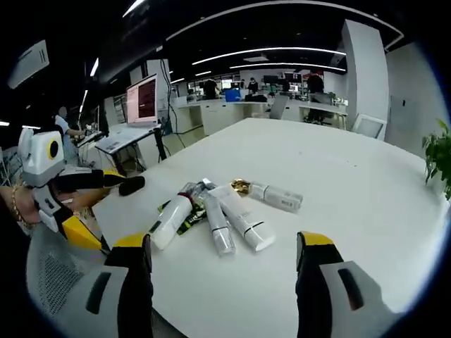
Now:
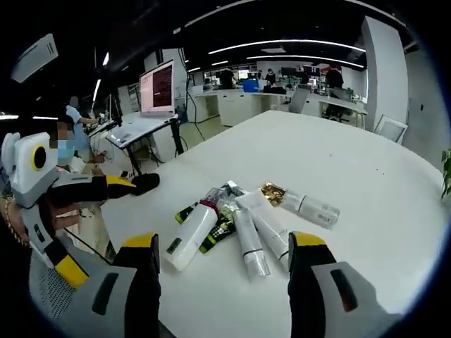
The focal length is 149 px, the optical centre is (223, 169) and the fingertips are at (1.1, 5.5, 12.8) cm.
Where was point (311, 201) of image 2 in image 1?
[275, 190]
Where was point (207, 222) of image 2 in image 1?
[182, 209]
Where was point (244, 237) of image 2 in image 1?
[211, 219]
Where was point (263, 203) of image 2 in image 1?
[232, 194]
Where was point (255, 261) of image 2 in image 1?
[220, 237]
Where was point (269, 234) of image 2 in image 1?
[234, 216]
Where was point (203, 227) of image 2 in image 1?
[179, 214]
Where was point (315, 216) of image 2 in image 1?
[278, 202]
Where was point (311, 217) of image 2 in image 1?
[275, 203]
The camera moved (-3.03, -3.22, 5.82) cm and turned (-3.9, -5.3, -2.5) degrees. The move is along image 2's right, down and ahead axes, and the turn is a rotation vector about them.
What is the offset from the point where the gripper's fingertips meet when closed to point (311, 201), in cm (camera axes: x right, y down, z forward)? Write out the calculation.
Same point in image 1: (275, 190)
Lens distortion: too large to triangulate
Depth ≈ 24.5 cm
Right of the camera ≈ 17.0 cm
Down from the camera ≈ 6.2 cm
From the fingertips = (right, down, depth) - fingertips = (17.0, 6.2, 24.5) - (1.1, 5.5, 12.8) = (15.9, 0.7, 11.7) cm
Would closing now pinch that exact spot? no
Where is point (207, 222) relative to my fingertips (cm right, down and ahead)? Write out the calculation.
Same point in image 1: (182, 209)
Lens distortion: small
Without the rotation = (182, 209) rotated by (3.9, 5.3, 2.5) degrees = (196, 196)
Disparity in y = 196 - 222 = -26 px
Pixels from centre = 196 - 169 = 27 px
Depth = (focal length · move down - pixels from centre · move ahead) / disparity = (149 · (-3.22) - 27 · 5.82) / (-26) = (-479.78 - 157.14) / (-26) = -636.92 / (-26) = 24.5 cm
Right of the camera ≈ -2.8 cm
Down from the camera ≈ 9.3 cm
From the fingertips = (right, down, depth) - fingertips = (-2.8, 9.3, 24.5) - (1.1, 5.5, 12.8) = (-3.9, 3.8, 11.7) cm
Would closing now pinch that exact spot? no
